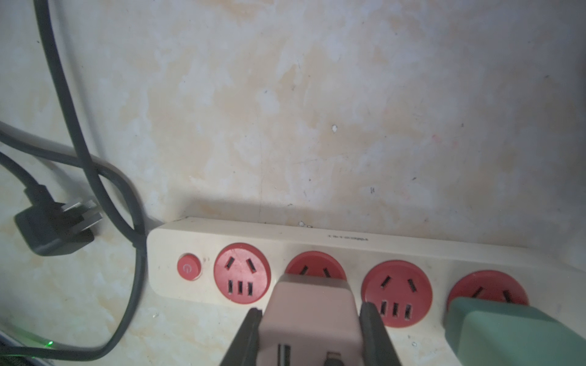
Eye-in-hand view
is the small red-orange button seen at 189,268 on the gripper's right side No.
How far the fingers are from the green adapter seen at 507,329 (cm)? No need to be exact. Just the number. 8
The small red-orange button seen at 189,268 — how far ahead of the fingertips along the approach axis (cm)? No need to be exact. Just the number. 2
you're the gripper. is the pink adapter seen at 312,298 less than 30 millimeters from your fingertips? Yes.
